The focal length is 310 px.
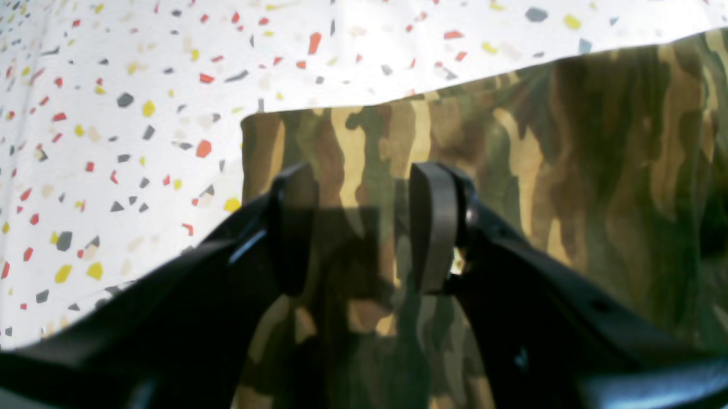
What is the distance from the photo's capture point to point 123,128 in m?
0.231

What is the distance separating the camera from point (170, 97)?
0.233m

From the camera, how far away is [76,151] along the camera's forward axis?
23.1 centimetres

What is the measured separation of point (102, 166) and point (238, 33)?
0.142 m

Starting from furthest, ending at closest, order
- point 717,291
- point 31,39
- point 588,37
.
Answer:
1. point 31,39
2. point 588,37
3. point 717,291

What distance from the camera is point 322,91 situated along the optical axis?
21.6cm

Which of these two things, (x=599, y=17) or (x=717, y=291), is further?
(x=599, y=17)

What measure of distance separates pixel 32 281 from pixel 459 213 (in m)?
0.287

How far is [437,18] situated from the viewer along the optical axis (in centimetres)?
21.7

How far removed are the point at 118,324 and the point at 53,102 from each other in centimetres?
30.8

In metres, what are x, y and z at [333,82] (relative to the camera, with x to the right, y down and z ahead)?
(-0.026, -0.089, 0.217)

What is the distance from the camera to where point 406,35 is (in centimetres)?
21.7

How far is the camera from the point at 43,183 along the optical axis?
226 millimetres

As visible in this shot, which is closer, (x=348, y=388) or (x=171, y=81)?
(x=348, y=388)

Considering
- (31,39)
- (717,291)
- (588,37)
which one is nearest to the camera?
(717,291)

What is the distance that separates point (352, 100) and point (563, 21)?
14.9 centimetres

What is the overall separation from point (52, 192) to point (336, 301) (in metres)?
0.231

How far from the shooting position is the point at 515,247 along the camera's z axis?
0.072 m

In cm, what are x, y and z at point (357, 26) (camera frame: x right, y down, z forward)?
(-0.9, -13.3, 22.6)

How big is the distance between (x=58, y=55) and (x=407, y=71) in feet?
0.977

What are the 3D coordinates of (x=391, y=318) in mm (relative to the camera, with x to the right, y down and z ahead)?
(11, 59, 164)

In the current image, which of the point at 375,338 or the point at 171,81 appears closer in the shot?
the point at 375,338

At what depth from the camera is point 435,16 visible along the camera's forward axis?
0.218m
